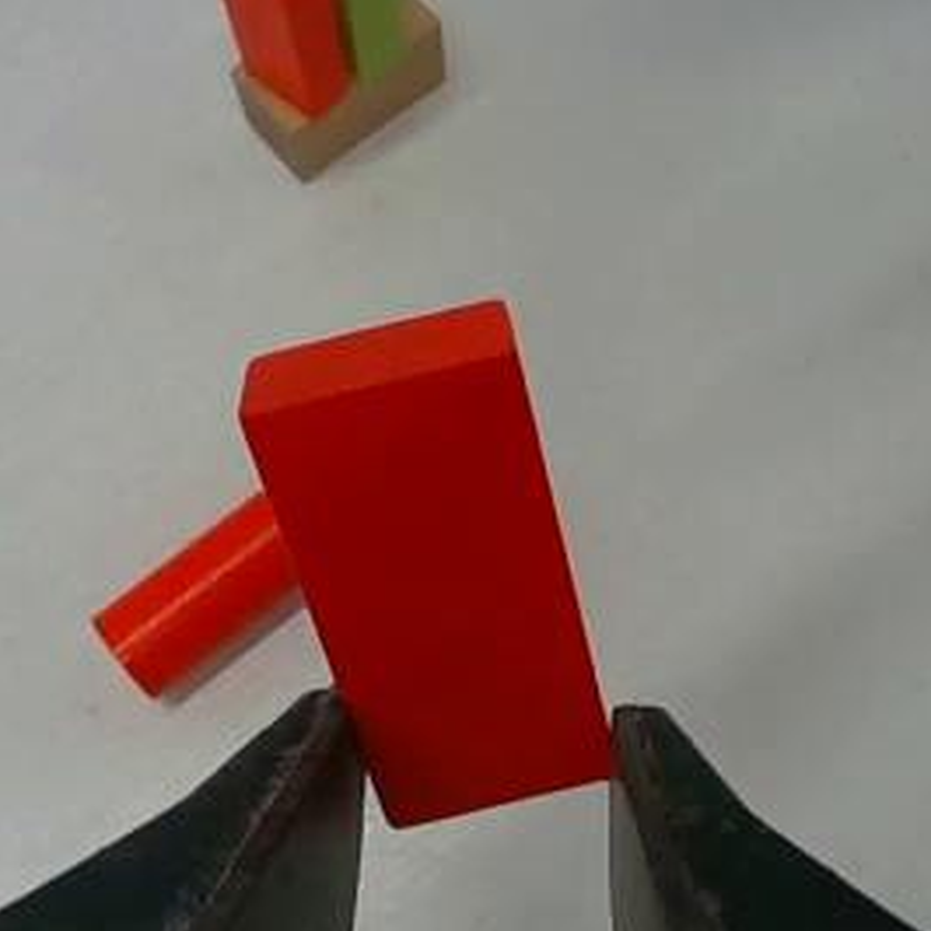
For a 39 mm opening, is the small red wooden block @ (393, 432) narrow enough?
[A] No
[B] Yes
B
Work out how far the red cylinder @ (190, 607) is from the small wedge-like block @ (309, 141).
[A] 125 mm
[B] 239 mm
A
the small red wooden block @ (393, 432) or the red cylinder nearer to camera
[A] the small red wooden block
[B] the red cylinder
A
